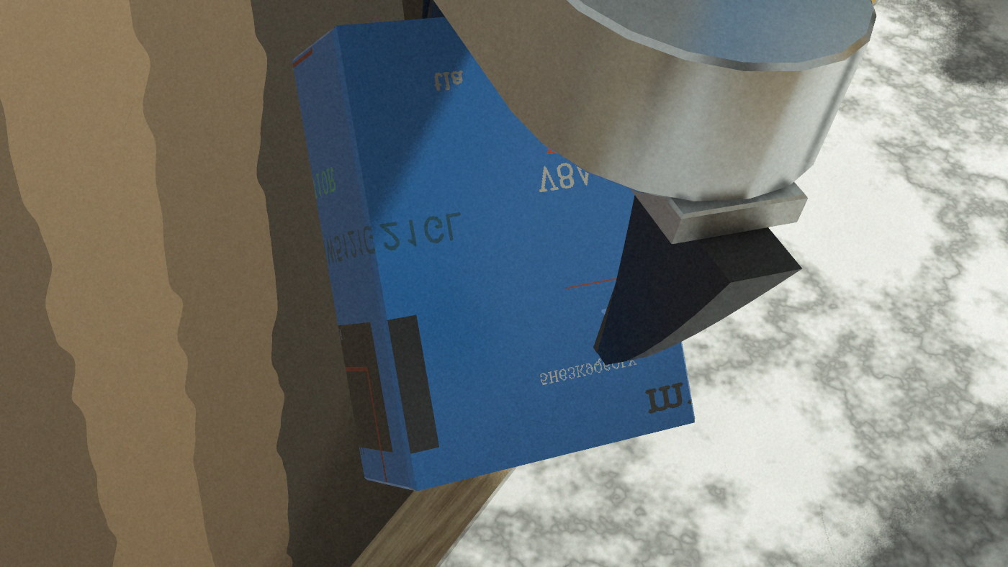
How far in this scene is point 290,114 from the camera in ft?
3.157

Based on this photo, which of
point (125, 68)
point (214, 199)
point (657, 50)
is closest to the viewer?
point (657, 50)

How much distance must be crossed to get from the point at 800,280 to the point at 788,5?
17.33 inches

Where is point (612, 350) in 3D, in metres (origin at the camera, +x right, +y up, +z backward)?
(0.020, -0.012, -0.235)

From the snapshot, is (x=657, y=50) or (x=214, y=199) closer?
(x=657, y=50)

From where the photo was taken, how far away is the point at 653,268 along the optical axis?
213mm

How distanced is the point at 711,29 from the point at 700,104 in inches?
0.42

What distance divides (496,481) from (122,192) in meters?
0.910

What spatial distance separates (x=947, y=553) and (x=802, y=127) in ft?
1.239

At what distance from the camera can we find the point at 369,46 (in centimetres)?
25.2

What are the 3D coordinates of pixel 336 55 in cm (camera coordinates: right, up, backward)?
(-3.2, 4.4, -25.0)

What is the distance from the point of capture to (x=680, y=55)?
176 millimetres

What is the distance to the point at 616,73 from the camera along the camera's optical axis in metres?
0.181

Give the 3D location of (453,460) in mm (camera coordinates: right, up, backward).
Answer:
(-10, -35, -254)

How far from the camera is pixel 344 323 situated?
0.271m

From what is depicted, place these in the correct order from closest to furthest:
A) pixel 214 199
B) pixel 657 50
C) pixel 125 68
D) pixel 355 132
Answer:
pixel 657 50 < pixel 355 132 < pixel 125 68 < pixel 214 199

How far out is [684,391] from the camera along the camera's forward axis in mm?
278

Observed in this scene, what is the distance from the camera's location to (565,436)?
265mm

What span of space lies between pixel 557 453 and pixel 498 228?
0.047 metres

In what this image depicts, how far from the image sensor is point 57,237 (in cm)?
79.0

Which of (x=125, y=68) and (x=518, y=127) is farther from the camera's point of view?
(x=125, y=68)

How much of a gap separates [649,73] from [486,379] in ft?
0.313

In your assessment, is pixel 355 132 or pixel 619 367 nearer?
pixel 355 132
